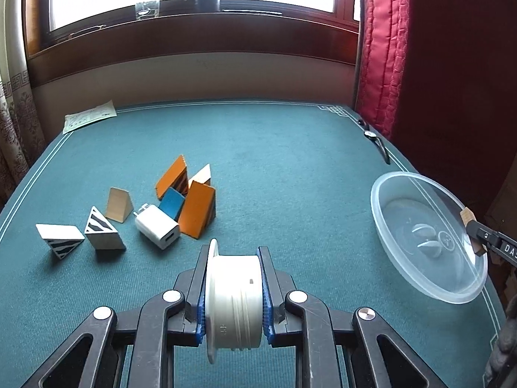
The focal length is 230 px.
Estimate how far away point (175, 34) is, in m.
0.49
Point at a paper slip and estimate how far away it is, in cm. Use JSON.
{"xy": [78, 120], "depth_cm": 46.8}
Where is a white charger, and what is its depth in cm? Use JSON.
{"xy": [152, 223], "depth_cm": 22.8}
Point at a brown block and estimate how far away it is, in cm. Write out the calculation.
Pixel: (198, 211)
Endpoints: (190, 235), (207, 185)
Apparent size = √((207 - 190)² + (235 - 185)²) = 53 px
True size ≈ 5.7 cm
Depth = focal length × true size / apparent size = 230 × 5.7 / 53 = 24.7 cm
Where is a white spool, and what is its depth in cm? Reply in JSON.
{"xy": [233, 278], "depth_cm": 9.0}
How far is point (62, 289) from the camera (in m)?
0.18
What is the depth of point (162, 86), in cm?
56.4
